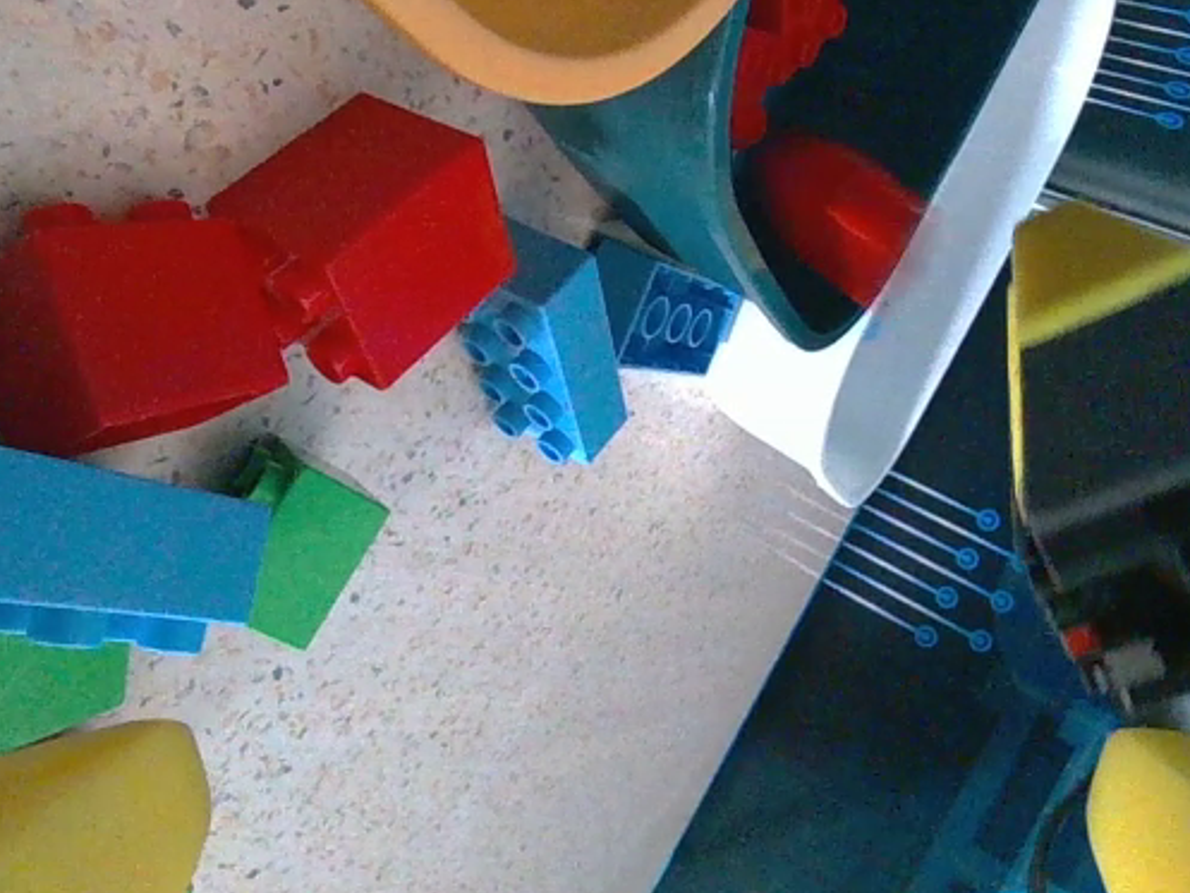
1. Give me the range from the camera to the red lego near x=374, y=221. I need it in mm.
approx. 153 mm
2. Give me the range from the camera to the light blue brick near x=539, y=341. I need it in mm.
approx. 214 mm
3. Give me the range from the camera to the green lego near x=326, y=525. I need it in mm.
approx. 175 mm
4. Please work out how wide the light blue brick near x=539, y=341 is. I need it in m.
approx. 0.035 m
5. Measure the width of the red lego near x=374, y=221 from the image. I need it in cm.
approx. 4.5 cm
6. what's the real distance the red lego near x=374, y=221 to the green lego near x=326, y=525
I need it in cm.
approx. 5.9 cm
